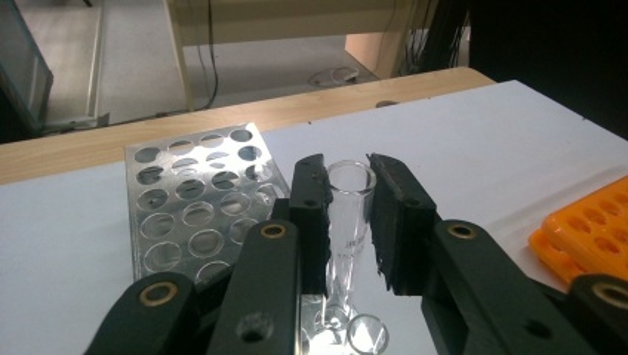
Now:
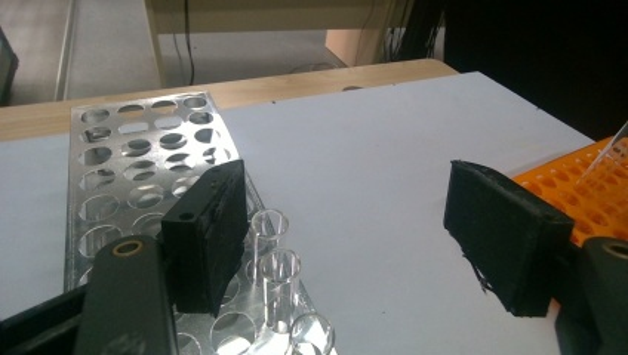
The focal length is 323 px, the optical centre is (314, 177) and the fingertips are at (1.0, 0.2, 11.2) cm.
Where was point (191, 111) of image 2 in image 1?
[239, 145]
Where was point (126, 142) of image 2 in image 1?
[180, 181]
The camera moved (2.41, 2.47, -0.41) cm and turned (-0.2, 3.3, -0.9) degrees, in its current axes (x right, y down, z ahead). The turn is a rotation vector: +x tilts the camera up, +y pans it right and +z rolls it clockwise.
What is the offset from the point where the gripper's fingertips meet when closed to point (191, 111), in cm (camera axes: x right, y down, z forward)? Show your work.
Same point in image 1: (239, 145)
Lens distortion: small
Corrected for the turn = (239, 145) rotated by (0.2, -3.3, 0.9) degrees = (220, 142)
Shift in y = 142 - 111 = 31 px
Pixels from centre = 142 - 177 = -35 px
Depth = (focal length * move down - pixels from centre * move ahead) / shift = (323 * 2.47 - (-35) * (-0.41)) / 31 = (797.81 - 14.35) / 31 = 783.46 / 31 = 25.3 cm
Right of the camera = (x - centre x) * depth / focal length = (191 - 314) * 25.3 / 323 = -9.6 cm
Down from the camera = (y - centre y) * depth / focal length = (111 - 177) * 25.3 / 323 = -5.2 cm
Offset = (right, down, depth) - fingertips = (-9.6, -5.2, 25.3) - (1.0, 0.2, 11.2) = (-10.6, -5.4, 14.1) cm
Between the fingers? no
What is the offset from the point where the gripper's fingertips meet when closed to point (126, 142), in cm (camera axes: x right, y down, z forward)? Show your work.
Same point in image 1: (180, 181)
Lens distortion: small
Corrected for the turn = (180, 181) rotated by (0.2, -3.3, 0.9) degrees = (158, 178)
Shift in y = 178 - 142 = 36 px
Pixels from centre = 178 - 177 = 1 px
Depth = (focal length * move down - pixels from centre * move ahead) / shift = (323 * 2.47 - 1 * (-0.41)) / 36 = (797.81 - (-0.41)) / 36 = 798.22 / 36 = 22.2 cm
Right of the camera = (x - centre x) * depth / focal length = (126 - 314) * 22.2 / 323 = -12.9 cm
Down from the camera = (y - centre y) * depth / focal length = (142 - 177) * 22.2 / 323 = -2.4 cm
Offset = (right, down, depth) - fingertips = (-12.9, -2.4, 22.2) - (1.0, 0.2, 11.2) = (-13.9, -2.6, 11.0) cm
Between the fingers? no
